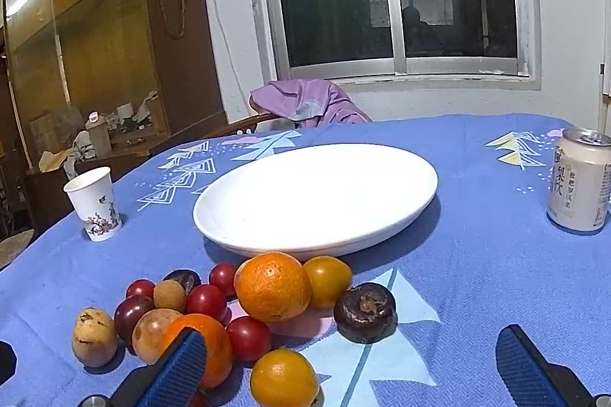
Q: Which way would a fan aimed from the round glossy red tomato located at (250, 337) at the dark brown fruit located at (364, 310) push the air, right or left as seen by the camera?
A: Right.
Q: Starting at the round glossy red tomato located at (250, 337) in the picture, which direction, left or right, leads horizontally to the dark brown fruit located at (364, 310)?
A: Right.
